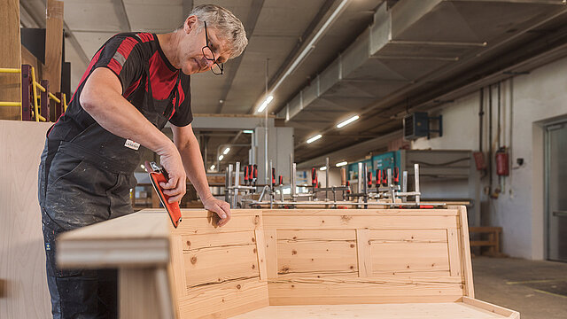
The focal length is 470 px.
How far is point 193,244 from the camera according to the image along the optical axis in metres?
1.89

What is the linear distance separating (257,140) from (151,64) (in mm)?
6649

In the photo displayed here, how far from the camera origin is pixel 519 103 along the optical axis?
320 inches

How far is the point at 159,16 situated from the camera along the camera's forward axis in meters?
6.21

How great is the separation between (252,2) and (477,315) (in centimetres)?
478

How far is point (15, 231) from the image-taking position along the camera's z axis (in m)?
2.00

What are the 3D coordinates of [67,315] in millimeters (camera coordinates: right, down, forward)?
(-571, 411, 1235)

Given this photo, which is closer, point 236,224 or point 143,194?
point 236,224

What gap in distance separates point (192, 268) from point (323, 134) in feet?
40.7

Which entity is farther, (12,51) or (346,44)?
(346,44)

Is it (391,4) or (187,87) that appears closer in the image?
(187,87)

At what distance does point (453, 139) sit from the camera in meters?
10.1

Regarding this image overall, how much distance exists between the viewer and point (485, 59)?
328 inches

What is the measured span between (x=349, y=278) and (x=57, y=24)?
329cm

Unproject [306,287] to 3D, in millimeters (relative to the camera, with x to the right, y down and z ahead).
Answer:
(109, 619, 2258)

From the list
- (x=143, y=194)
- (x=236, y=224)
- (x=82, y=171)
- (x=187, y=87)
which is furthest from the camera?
(x=143, y=194)

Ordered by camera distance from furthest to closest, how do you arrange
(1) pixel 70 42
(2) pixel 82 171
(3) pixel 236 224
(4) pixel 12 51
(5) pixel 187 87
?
(1) pixel 70 42, (4) pixel 12 51, (3) pixel 236 224, (5) pixel 187 87, (2) pixel 82 171

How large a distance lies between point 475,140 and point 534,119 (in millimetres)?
1626

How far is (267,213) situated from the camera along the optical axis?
2283 millimetres

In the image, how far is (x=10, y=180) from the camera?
2.02 m

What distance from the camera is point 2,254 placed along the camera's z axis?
201 cm

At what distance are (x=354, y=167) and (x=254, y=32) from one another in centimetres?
759

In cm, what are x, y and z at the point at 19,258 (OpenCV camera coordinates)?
(-114, 43, 202)
